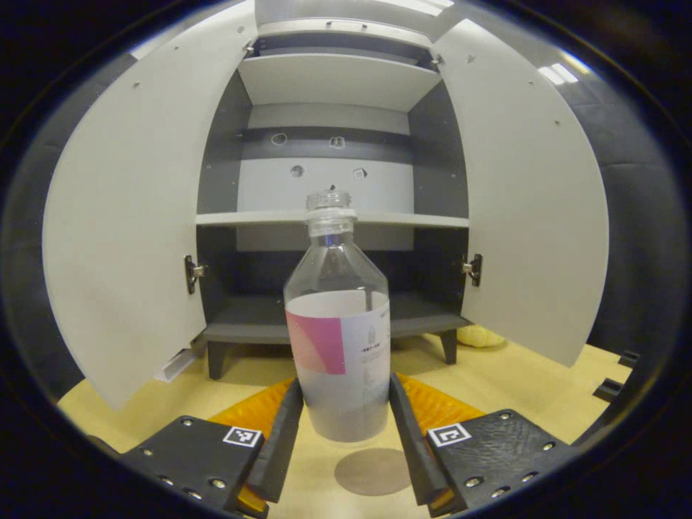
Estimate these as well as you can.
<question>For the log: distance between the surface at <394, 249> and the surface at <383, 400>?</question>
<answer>About 52.9 cm</answer>
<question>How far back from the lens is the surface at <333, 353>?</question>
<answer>About 9.7 cm</answer>
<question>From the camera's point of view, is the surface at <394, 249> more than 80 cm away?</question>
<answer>Nope</answer>
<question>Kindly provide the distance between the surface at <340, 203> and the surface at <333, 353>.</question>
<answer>About 8.2 cm</answer>
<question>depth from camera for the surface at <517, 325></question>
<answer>About 25.1 cm</answer>
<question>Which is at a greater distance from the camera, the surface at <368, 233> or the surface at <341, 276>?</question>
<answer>The surface at <368, 233></answer>
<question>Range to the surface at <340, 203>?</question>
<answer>About 11.2 cm</answer>
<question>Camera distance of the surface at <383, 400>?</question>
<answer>About 11.1 cm</answer>
